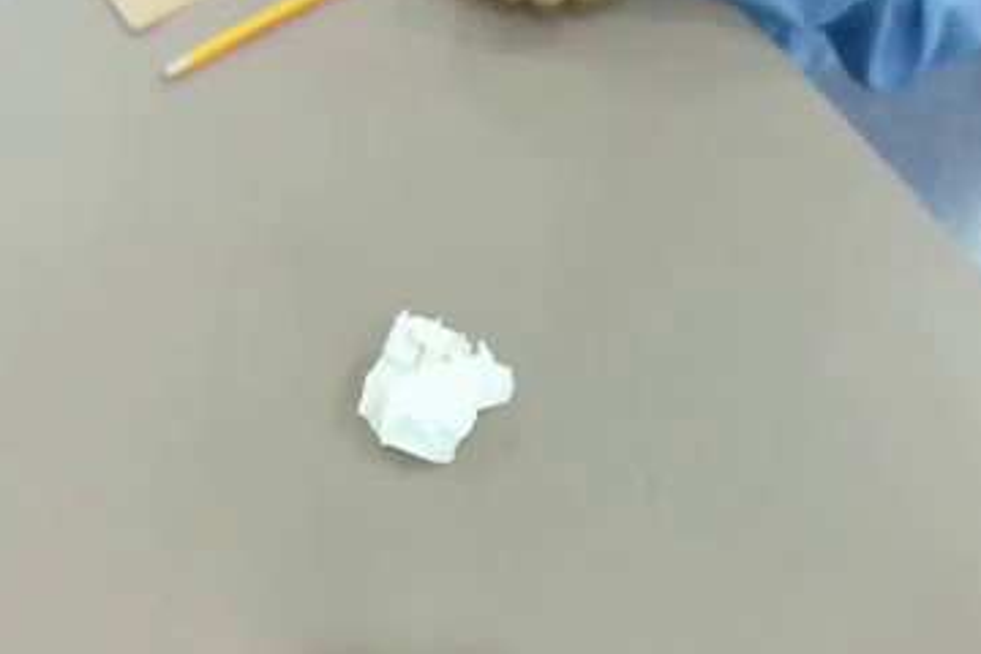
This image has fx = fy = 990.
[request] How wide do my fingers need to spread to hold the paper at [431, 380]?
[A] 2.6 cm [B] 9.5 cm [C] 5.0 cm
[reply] [C] 5.0 cm
